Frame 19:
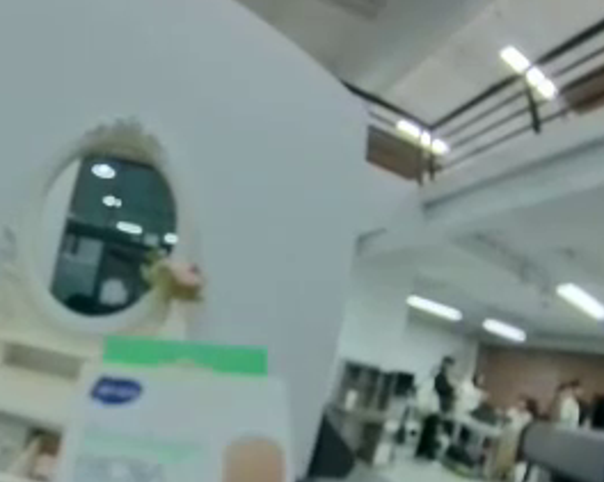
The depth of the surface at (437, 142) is 420.3 centimetres.
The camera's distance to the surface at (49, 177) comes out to 86.6 centimetres.
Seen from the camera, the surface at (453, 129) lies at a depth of 409.3 centimetres.
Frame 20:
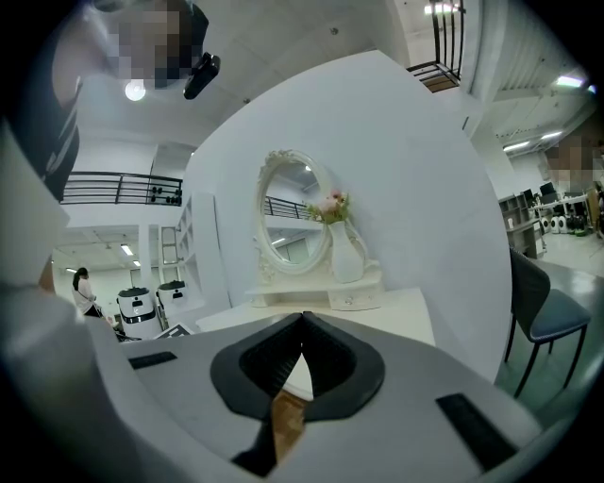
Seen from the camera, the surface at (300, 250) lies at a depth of 72.0 centimetres.
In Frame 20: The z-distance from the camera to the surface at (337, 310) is 44.7 centimetres.
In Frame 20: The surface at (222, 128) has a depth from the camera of 135.5 centimetres.
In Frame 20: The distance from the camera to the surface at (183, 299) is 171.1 centimetres.
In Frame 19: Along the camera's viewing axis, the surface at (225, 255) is 111.8 centimetres out.
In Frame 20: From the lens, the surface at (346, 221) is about 45.7 centimetres away.
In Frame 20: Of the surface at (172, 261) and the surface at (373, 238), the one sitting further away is the surface at (172, 261).
